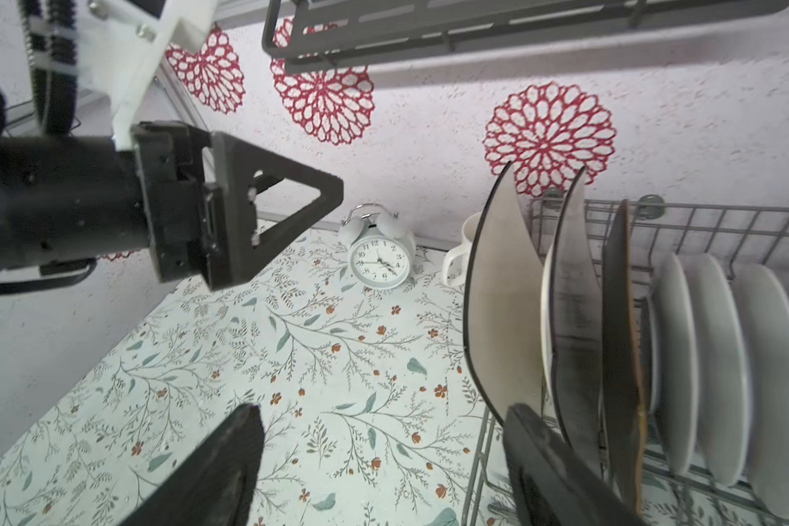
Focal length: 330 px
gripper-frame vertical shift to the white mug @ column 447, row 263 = down: 178mm
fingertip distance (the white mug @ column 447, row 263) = 434mm
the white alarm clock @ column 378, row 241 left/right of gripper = left
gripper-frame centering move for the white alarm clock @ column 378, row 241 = left: 11mm, down: 147mm
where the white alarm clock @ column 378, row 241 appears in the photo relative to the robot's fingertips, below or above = above
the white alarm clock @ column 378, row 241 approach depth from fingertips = 394mm
